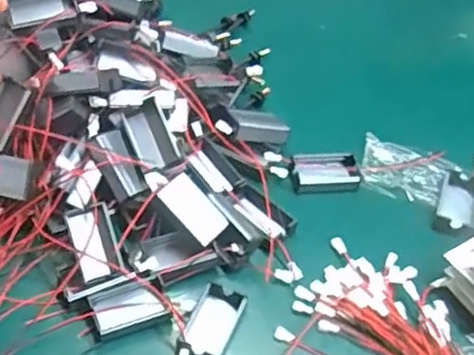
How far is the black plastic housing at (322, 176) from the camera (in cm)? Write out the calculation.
Endpoints: (289, 174), (360, 171)
True span ≈ 5.7 cm
Span in the image = √((360 - 289)² + (174 - 171)²) = 71 px
Focal length ≈ 640 px
Distance from the camera = focal length · true span / span in the image = 640 · 5.7 / 71 = 51.4 cm
